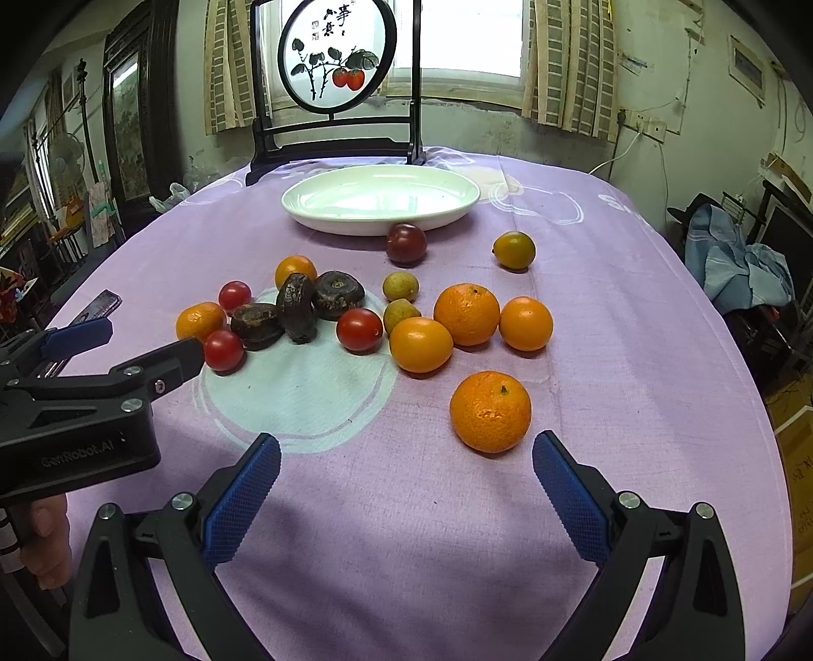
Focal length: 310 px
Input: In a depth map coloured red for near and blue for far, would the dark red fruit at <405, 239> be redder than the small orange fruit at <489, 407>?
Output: no
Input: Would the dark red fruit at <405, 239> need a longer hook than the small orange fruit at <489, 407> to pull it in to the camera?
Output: yes
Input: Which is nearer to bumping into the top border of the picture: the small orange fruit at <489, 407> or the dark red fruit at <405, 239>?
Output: the dark red fruit
